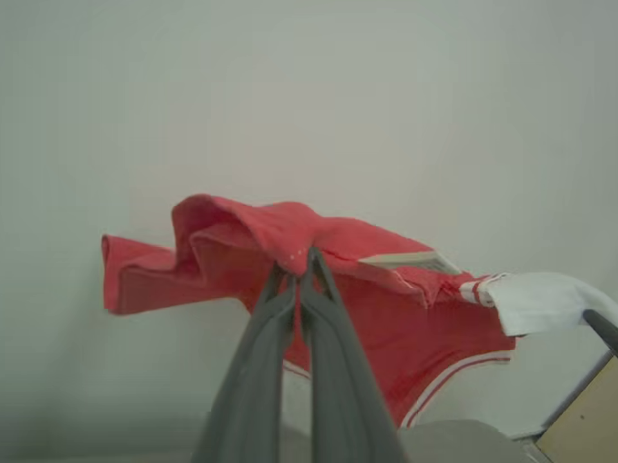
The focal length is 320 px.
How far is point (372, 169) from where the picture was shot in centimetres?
36.9

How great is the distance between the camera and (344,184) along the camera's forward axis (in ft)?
1.19

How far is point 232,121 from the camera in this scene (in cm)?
29.0

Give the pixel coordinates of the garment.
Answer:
(409, 328)

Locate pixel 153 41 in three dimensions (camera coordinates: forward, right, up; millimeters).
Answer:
(241, -127, 155)

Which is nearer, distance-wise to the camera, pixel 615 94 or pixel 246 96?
pixel 246 96

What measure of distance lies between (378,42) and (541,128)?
0.30m

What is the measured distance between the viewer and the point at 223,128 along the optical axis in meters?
0.29

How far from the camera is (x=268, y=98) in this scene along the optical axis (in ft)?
0.96

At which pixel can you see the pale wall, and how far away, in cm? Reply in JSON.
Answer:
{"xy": [75, 96], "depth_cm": 23.6}

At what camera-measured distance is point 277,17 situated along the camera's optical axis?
27.1cm

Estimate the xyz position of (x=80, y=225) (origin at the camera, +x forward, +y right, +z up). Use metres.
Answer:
(0.274, -0.210, 0.005)

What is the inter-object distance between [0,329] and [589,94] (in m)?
0.80

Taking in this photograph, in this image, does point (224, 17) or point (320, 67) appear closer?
point (224, 17)

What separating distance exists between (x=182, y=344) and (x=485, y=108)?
47.0cm

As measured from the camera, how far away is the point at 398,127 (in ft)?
1.18

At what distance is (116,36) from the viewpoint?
0.757ft

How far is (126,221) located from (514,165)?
503mm

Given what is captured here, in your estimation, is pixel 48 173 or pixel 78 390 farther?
pixel 78 390
